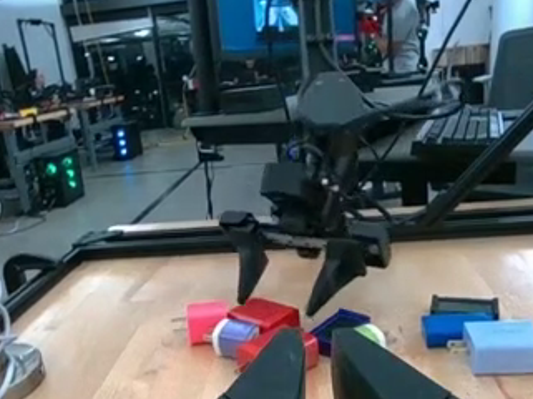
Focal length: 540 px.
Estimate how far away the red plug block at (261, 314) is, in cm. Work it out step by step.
Actual size ≈ 6.3 cm
Endpoints: (234, 308), (300, 324)
Size in pixels = √((300 - 234)² + (324 - 308)²) = 68 px
Distance = focal length · actual size / size in pixels = 540 · 6.3 / 68 = 50.0 cm
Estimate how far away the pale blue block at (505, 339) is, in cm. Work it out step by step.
Actual size ≈ 4.3 cm
Endpoints: (505, 321), (505, 373)
Size in pixels = 373 - 321 = 52 px
Distance = focal length · actual size / size in pixels = 540 · 4.3 / 52 = 44.7 cm
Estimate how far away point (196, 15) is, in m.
1.187
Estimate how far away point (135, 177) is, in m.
5.169
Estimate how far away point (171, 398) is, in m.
0.438
